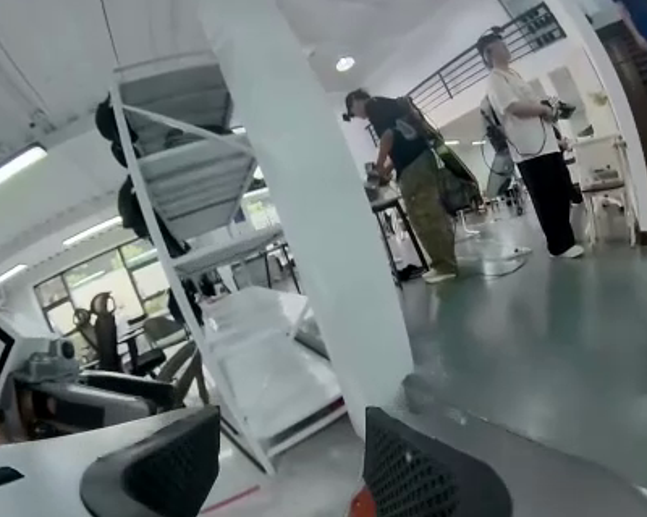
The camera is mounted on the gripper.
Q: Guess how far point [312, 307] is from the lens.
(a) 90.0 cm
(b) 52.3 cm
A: a
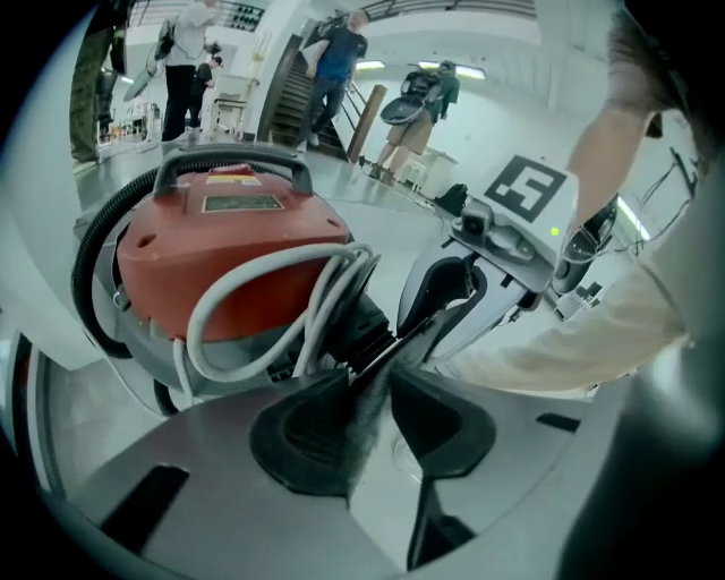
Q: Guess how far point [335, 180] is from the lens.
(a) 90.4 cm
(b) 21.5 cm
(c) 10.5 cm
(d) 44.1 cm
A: a
